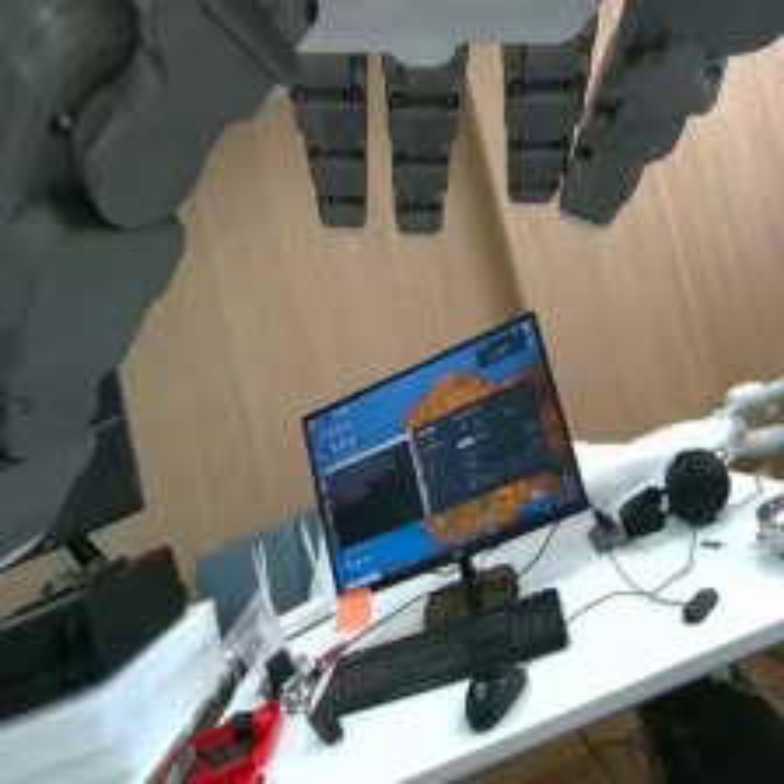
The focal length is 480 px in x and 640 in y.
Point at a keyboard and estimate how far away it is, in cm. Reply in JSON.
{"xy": [533, 628], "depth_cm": 78.7}
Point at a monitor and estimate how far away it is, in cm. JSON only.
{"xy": [460, 453], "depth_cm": 101.5}
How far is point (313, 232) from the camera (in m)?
2.808
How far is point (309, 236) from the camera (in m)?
2.807
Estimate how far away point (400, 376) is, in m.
1.064
